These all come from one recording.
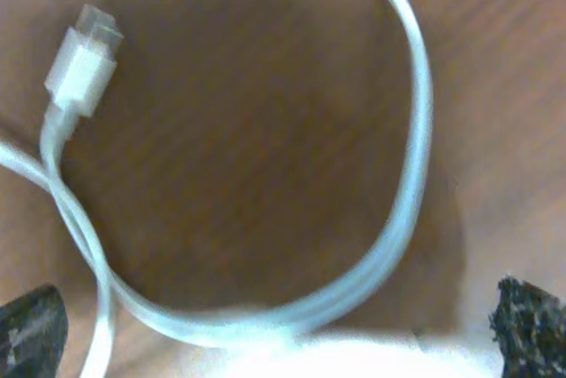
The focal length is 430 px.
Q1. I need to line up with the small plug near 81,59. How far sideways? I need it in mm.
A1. left: 50 millimetres

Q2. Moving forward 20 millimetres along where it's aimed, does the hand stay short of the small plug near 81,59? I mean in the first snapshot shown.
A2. yes

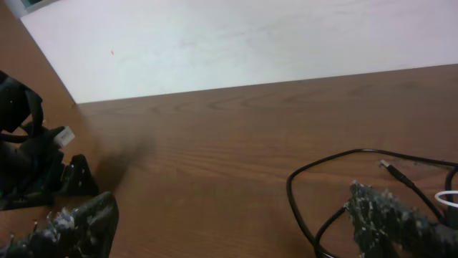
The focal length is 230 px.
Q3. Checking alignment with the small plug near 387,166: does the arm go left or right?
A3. right

